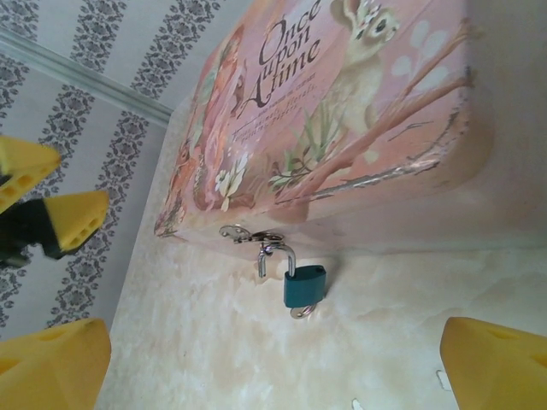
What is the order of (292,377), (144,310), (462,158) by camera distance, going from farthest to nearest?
(144,310) > (292,377) > (462,158)

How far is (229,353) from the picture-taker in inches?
11.10

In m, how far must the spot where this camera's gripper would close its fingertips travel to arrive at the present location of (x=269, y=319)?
0.167

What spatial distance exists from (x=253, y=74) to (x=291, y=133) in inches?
3.15

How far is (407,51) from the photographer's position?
98 millimetres

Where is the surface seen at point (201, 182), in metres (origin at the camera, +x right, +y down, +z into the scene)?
(-0.047, -0.017, 0.218)

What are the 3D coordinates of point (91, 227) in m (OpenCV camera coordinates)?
(-0.179, 0.019, 0.329)

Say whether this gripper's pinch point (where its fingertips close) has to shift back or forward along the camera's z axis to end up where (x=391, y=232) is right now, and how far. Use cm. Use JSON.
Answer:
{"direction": "forward", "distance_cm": 4.7}

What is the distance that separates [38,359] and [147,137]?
86.4 cm

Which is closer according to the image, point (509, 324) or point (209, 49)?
point (509, 324)

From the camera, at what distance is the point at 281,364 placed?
22.6 centimetres

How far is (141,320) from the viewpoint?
0.507 meters

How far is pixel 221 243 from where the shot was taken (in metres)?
0.212

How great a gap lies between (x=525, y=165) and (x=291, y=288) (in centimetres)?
13.3

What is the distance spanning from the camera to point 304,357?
0.694 ft

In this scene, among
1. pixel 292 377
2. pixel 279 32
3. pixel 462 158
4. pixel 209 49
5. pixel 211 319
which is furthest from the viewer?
pixel 209 49

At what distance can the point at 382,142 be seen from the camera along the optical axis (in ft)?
0.312

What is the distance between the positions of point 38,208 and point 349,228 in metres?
0.315

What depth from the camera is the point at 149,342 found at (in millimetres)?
452

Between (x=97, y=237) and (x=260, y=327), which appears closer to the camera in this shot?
(x=260, y=327)

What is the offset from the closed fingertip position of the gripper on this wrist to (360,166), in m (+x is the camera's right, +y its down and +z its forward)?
(0.025, -0.048, 0.007)

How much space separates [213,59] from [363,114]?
23.1cm

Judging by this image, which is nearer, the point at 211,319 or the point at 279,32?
the point at 279,32

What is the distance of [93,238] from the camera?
0.736 meters

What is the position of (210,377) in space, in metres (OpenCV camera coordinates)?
(-0.056, 0.150, 0.295)

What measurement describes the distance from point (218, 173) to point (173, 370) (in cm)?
26.6

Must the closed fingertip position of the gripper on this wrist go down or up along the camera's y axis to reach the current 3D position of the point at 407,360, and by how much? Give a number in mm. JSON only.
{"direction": "down", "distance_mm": 37}
